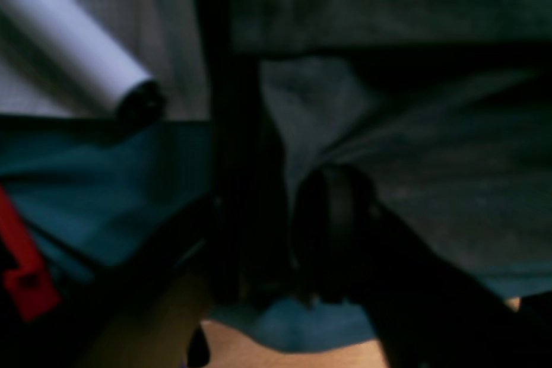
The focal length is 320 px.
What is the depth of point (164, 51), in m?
0.101
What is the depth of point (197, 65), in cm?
10.0
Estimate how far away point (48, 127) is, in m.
0.109
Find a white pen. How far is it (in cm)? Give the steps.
Position in the image: (59, 27)
Edges: (64, 71), (104, 29)
Size in the image = √((104 − 64)² + (71 − 29)²) = 58 px
Actual size ≈ 1.7 cm
Distance from the camera = focal length × actual size / size in the image = 320 × 1.7 / 58 = 9.4 cm
